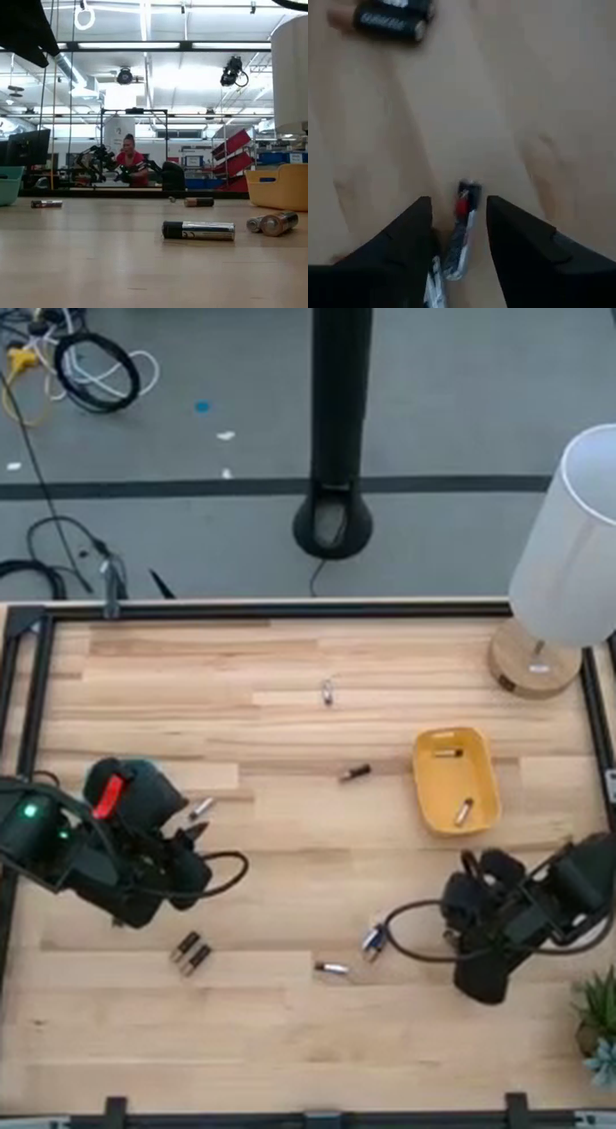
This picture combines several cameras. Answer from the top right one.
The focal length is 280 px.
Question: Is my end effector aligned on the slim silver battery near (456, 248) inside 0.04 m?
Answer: Yes

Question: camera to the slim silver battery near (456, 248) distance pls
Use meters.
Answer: 0.121

